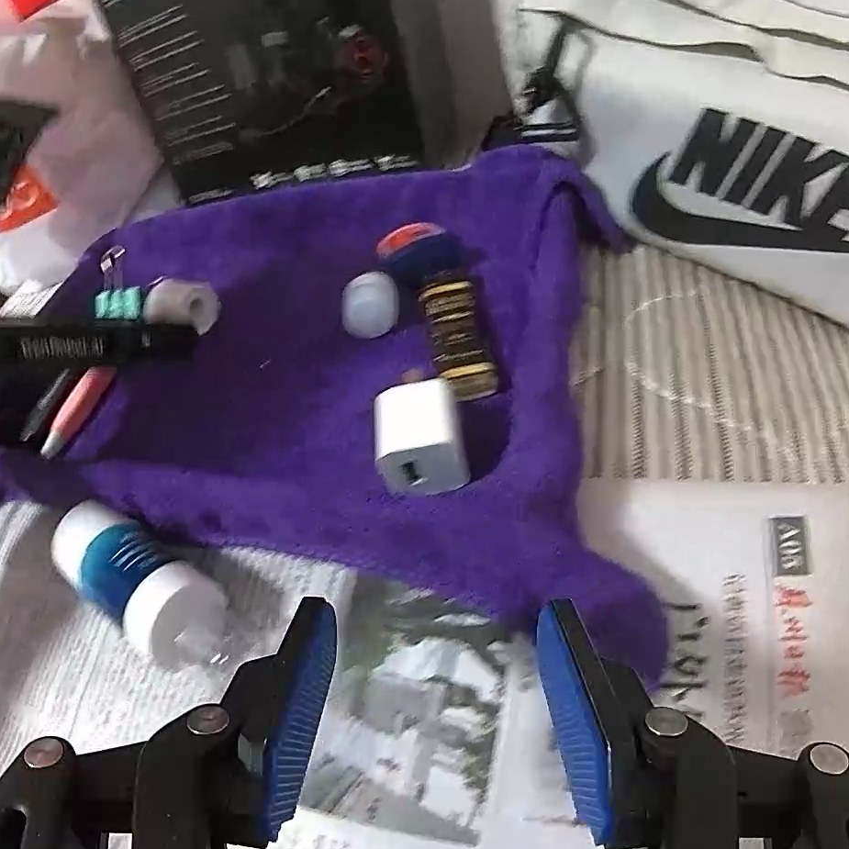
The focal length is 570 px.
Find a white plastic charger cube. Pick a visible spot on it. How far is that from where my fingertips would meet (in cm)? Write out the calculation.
Where the fingertips would meet: at (442, 624), depth ≈ 12.9 cm
White plastic charger cube: at (417, 418), depth ≈ 18.5 cm
Forward = object depth - fingertip depth = 18.5 - 12.9 = 5.6 cm
Right of the fingertips ≈ -0.8 cm
Down from the fingertips ≈ -5.3 cm
Total distance = sqrt(forward^2 + right^2 + down^2) = sqrt(5.6^2 + (-0.8)^2 + (-5.3)^2) = 7.8 cm
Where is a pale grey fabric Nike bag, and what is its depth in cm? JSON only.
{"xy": [820, 112], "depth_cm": 14.7}
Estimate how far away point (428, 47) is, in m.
0.310
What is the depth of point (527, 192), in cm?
25.6
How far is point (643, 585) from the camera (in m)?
0.144
